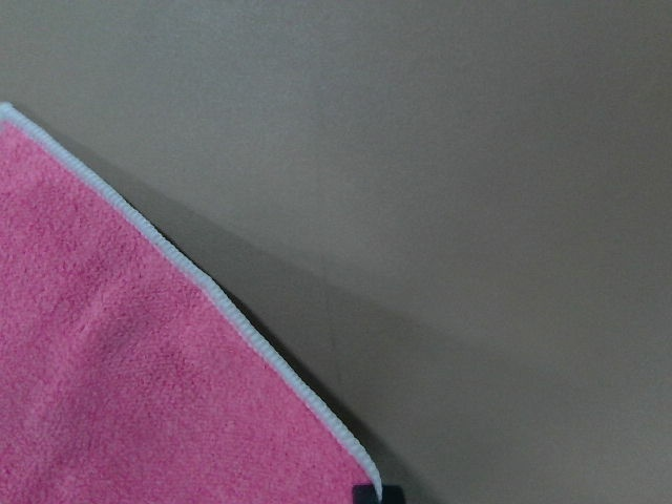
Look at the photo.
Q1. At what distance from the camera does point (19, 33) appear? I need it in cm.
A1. 21.9

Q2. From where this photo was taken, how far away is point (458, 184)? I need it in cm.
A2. 18.9

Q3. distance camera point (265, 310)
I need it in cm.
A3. 20.2

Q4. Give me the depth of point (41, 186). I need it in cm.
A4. 21.6

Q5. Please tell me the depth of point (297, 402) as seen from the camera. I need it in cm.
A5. 18.9

